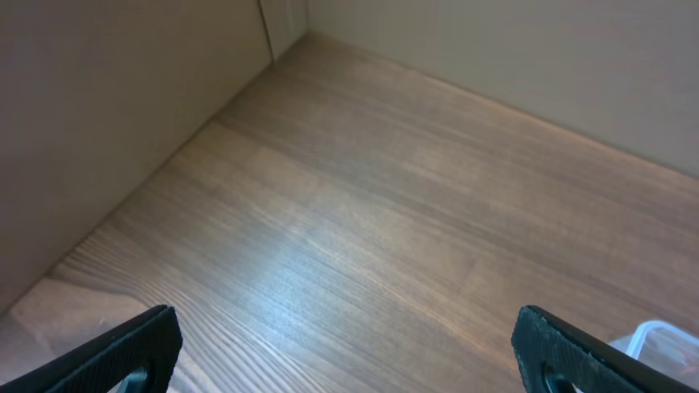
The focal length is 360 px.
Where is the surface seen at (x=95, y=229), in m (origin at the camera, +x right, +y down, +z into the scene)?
(-0.359, 0.046, 0.495)

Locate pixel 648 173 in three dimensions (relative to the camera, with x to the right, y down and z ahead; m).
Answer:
(0.437, -0.036, 0.513)

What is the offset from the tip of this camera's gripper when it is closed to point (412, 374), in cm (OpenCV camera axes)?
(7.0, 16.3, 29.4)

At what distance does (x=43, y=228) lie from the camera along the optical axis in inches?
17.05

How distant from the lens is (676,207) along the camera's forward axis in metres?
0.48

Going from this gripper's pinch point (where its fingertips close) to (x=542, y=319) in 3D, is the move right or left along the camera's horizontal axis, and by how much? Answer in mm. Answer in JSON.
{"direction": "right", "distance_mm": 46}

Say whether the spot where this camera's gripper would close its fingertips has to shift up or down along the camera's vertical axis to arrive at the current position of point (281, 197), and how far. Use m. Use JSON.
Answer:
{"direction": "up", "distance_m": 0.034}

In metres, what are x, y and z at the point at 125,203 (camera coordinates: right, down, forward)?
(-0.329, 0.009, 0.515)

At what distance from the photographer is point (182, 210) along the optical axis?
19.94 inches

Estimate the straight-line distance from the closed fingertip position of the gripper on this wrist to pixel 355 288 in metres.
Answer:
0.35

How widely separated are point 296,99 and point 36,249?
1.369 ft

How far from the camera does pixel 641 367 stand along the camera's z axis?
6.2 centimetres

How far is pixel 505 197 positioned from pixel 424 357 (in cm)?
24.9

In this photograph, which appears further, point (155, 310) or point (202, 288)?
point (202, 288)

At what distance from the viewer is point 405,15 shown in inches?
22.64

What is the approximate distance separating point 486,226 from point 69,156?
1.744 ft

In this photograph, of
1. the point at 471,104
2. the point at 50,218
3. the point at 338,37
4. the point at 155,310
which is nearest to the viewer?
the point at 155,310

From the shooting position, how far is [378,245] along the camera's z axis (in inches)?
18.50

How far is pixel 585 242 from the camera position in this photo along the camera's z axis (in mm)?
462

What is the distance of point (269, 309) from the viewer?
1.415ft

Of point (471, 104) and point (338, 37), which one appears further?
point (338, 37)

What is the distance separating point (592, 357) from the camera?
66mm

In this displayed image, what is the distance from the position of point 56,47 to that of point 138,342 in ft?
1.40

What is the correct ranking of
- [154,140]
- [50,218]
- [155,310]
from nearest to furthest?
[155,310], [50,218], [154,140]

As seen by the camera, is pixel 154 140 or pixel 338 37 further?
pixel 338 37

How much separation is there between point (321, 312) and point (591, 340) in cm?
38.2

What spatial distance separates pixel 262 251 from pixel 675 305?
1.672 ft
